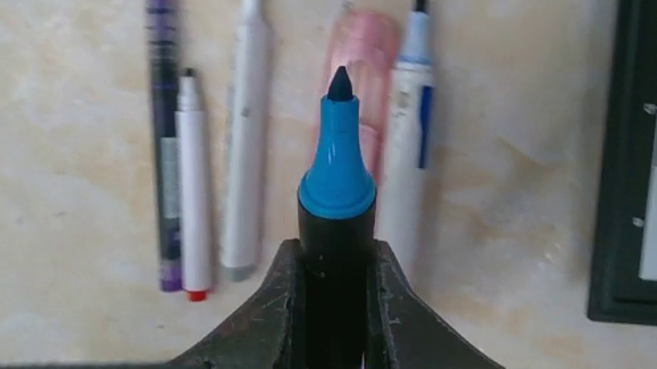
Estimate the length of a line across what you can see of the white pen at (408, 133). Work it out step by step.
Real size ≈ 1.4 cm
Edges: (388, 131), (430, 136)
Size in pixels = √((430 − 388)² + (136 − 131)²) = 42 px
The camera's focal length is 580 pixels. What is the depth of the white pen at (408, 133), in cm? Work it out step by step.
Distance = focal length × real size / size in pixels = 580 × 1.4 / 42 = 19.3 cm
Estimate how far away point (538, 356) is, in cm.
21.1
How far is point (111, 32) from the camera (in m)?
0.212
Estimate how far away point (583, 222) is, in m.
0.202
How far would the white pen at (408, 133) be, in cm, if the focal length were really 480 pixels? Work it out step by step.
Distance = focal length × real size / size in pixels = 480 × 1.4 / 42 = 16.0 cm
